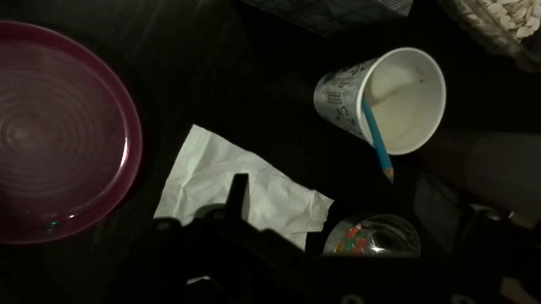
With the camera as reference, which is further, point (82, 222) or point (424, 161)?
point (424, 161)

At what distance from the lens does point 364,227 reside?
372 millimetres

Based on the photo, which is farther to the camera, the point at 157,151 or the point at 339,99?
the point at 157,151

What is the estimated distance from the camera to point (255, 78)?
32.6 cm

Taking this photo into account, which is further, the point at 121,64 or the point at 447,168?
the point at 447,168

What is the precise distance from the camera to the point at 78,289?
315mm

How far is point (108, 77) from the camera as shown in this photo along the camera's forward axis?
26.9 cm

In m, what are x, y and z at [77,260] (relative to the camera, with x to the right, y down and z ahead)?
(-0.194, 0.107, 0.309)

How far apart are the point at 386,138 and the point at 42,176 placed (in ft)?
1.049

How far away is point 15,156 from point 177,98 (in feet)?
0.483

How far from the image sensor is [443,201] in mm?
133

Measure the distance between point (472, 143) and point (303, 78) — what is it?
200 mm

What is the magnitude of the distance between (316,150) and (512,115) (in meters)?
0.314

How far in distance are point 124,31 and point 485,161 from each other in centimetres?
37.6

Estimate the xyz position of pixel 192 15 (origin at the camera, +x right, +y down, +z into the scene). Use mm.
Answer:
(-76, -131, 295)

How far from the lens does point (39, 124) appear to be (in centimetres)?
27.3

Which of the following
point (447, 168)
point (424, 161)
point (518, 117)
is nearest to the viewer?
point (447, 168)

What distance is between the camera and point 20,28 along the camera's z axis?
0.798 feet

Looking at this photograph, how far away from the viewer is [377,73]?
0.312 metres

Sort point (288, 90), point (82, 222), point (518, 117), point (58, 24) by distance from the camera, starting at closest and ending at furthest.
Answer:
point (58, 24), point (82, 222), point (288, 90), point (518, 117)

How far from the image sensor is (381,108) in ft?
1.097

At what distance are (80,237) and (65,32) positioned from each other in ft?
0.630

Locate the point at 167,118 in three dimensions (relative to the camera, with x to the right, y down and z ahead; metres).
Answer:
(-0.104, -0.035, 0.307)
